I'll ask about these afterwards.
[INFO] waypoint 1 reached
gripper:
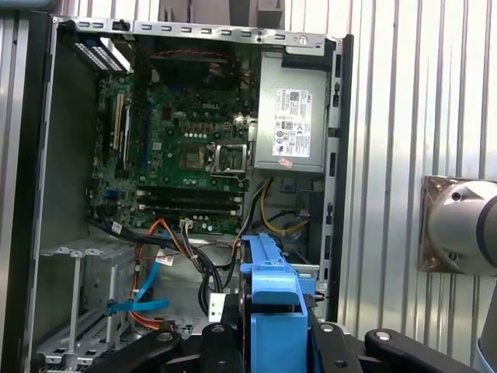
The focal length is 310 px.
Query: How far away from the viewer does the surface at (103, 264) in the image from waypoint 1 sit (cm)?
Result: 49.6 centimeters
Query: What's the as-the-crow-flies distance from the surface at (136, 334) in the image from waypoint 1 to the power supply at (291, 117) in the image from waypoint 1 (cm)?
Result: 36.4 centimeters
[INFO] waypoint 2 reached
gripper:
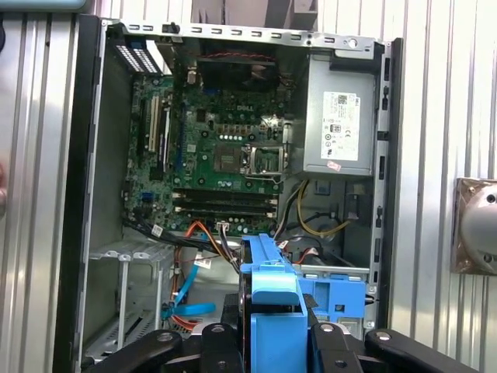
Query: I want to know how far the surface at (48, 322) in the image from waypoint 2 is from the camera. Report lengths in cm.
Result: 49.7 centimeters
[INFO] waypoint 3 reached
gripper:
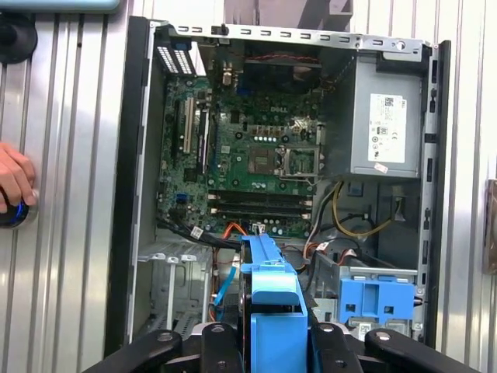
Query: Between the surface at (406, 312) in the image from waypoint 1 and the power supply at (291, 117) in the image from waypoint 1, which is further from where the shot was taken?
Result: the surface at (406, 312) in the image from waypoint 1
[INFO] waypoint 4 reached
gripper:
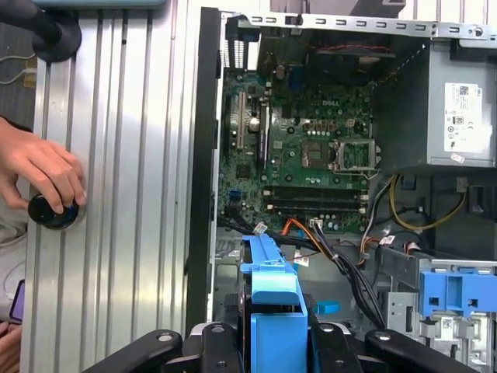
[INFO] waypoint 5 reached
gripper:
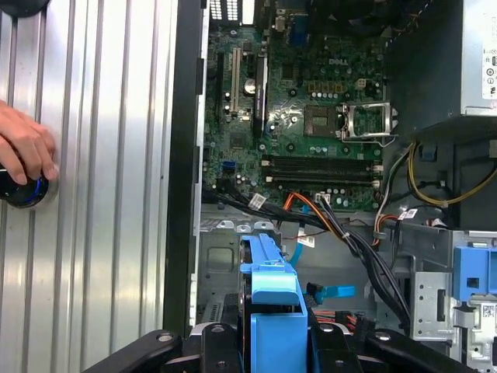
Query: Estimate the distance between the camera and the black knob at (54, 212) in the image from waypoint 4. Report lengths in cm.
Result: 43.5 centimeters
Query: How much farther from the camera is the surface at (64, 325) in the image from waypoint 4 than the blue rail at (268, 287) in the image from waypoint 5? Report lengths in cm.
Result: 37.5 centimeters
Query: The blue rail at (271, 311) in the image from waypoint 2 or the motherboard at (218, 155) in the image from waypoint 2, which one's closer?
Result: the blue rail
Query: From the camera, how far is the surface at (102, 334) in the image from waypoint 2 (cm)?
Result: 39.8 centimeters
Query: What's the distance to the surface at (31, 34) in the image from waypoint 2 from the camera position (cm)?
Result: 50.9 centimeters
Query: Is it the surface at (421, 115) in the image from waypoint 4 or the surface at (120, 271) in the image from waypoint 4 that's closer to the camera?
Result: the surface at (421, 115) in the image from waypoint 4
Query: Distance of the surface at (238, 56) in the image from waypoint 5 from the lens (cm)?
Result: 40.5 centimeters
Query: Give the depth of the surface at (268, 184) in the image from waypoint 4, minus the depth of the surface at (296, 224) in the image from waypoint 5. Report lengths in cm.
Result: 10.8 centimeters
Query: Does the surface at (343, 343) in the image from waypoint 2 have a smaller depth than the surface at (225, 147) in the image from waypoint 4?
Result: yes
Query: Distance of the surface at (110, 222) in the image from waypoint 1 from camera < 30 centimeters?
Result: no
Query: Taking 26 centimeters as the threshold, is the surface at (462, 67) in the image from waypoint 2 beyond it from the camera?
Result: yes
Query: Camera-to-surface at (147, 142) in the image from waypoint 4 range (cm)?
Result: 49.5 centimeters
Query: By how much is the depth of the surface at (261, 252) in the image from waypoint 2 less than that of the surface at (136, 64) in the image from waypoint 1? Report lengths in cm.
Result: 25.5 centimeters
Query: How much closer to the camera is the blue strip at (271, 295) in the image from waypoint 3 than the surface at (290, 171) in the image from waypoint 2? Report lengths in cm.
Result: 32.1 centimeters
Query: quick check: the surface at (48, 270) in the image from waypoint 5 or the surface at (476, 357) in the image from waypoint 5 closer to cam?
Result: the surface at (476, 357) in the image from waypoint 5
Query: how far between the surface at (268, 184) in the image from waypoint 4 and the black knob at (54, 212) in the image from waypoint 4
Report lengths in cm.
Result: 31.3 centimeters
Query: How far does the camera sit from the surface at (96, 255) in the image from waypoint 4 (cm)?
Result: 48.8 centimeters
